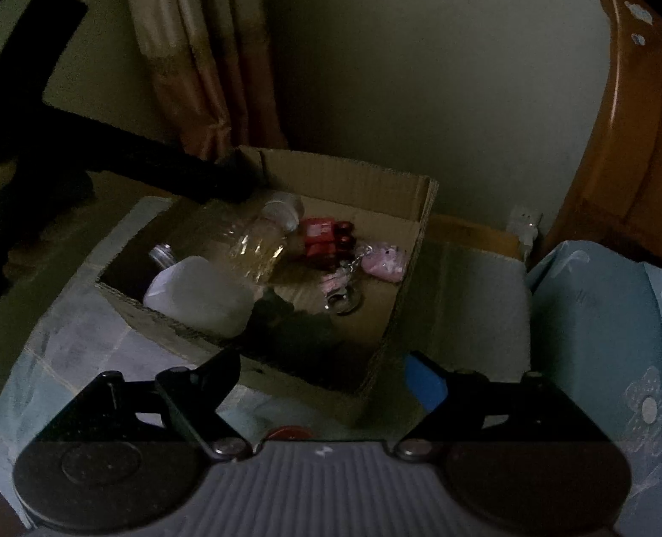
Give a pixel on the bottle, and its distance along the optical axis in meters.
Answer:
(262,245), 0.292 meters

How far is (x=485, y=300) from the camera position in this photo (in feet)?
0.976

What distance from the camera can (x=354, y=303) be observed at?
0.905ft

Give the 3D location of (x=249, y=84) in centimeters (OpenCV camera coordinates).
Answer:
(-16.5, -38.2, 56.0)

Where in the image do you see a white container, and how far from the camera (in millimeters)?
[199, 296], 192 millimeters

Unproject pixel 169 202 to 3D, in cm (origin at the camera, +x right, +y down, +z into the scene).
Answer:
(-23.8, -10.0, 42.0)

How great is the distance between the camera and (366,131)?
0.776 metres

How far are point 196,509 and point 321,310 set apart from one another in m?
0.243

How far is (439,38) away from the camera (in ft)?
1.723

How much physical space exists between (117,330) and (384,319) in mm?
276

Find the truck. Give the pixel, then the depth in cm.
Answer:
(324, 239), 29.8 cm

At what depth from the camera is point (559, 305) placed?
1.485 ft

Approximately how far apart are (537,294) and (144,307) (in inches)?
27.43

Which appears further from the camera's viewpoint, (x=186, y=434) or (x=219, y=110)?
(x=219, y=110)

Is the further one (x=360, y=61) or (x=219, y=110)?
(x=360, y=61)

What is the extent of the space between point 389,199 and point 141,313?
280 mm

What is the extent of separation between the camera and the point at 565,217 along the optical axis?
1.727 feet

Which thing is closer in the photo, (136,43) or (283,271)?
(283,271)

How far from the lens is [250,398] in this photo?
9.34 inches

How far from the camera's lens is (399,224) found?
357 mm
